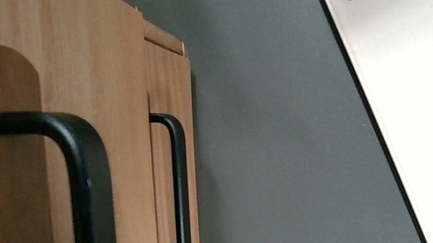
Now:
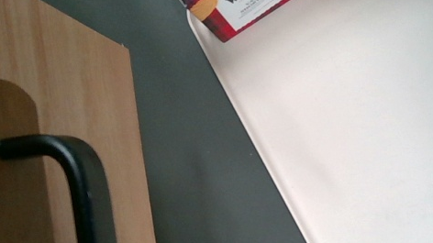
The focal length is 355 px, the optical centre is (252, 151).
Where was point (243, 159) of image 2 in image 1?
[355, 129]
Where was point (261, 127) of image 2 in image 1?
[381, 96]
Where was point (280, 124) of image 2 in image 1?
[402, 95]
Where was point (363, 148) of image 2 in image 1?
out of view
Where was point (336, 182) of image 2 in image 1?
out of view
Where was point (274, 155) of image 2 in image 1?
[391, 128]
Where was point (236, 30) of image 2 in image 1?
out of view
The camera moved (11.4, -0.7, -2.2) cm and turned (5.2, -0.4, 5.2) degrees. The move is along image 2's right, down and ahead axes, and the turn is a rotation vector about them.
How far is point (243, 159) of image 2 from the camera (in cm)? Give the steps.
Same point in image 1: (355, 129)
Lens distortion: small
Without the rotation = (355, 129) rotated by (-5.2, 0.4, -5.2) degrees = (356, 152)
Parallax in x = 356 - 243 = 113 px
Pixels from centre = 356 - 252 = 104 px
Depth = (focal length · move right - pixels from centre · move ahead) / parallax = (355 · 11.4 - 104 · (-2.2)) / 113 = (4047 - (-228.8)) / 113 = 4275.8 / 113 = 37.8 cm
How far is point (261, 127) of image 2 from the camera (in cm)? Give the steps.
Same point in image 1: (381, 96)
Lens distortion: small
Without the rotation = (381, 96) rotated by (-5.2, 0.4, -5.2) degrees = (378, 117)
Parallax in x = 378 - 261 = 117 px
Pixels from centre = 378 - 252 = 126 px
Depth = (focal length · move right - pixels from centre · move ahead) / parallax = (355 · 11.4 - 126 · (-2.2)) / 117 = (4047 - (-277.2)) / 117 = 4324.2 / 117 = 37.0 cm
